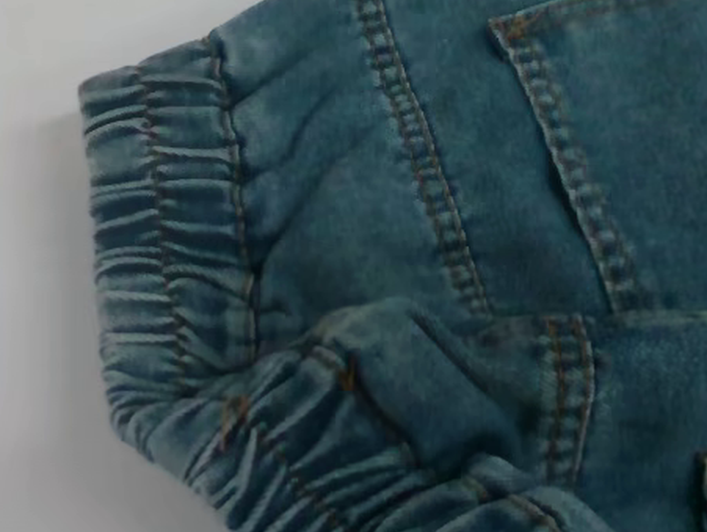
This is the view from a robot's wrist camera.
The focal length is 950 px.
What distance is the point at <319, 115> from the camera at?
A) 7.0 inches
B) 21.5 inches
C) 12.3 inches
C) 12.3 inches
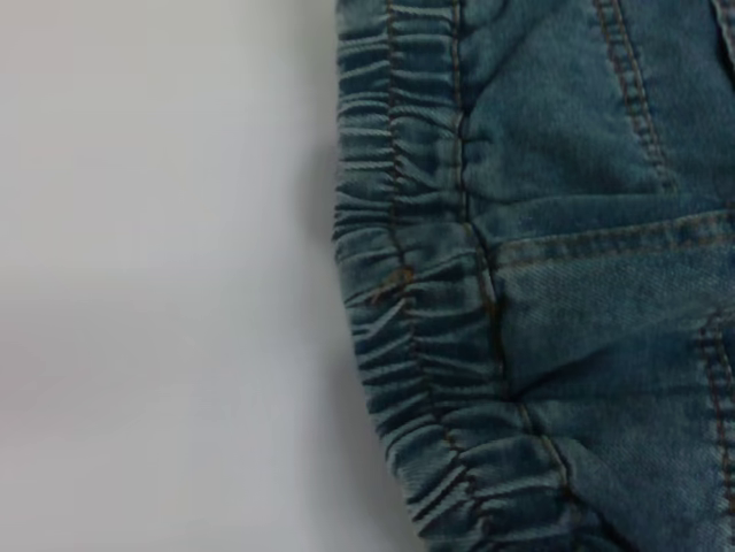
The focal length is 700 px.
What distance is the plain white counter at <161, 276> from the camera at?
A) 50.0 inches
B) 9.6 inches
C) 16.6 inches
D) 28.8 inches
B) 9.6 inches
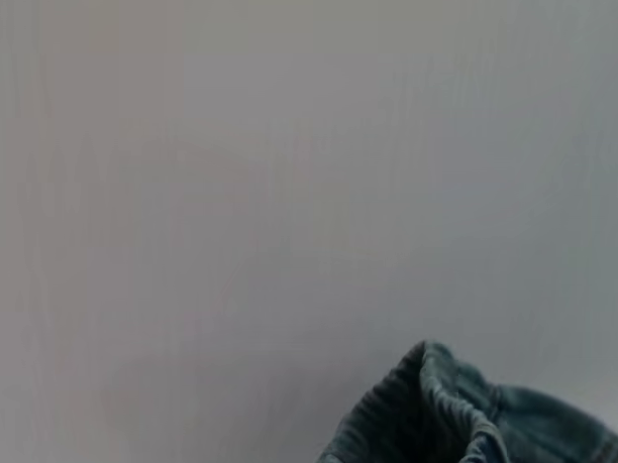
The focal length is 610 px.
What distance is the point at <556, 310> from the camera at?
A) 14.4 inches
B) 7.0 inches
A) 14.4 inches
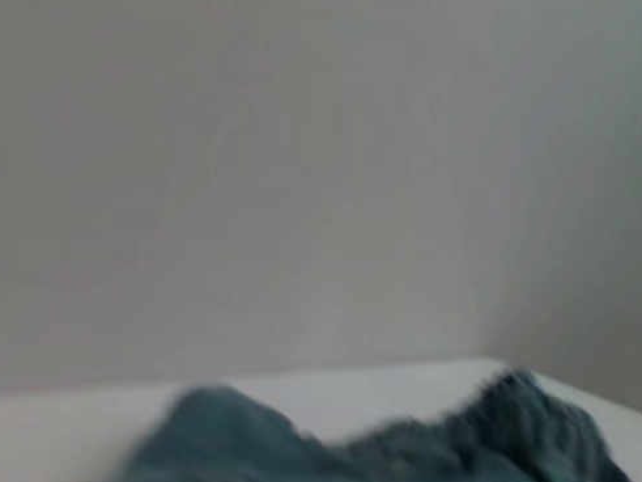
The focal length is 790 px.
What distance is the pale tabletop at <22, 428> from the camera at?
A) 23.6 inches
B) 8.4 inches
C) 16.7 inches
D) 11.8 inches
C) 16.7 inches
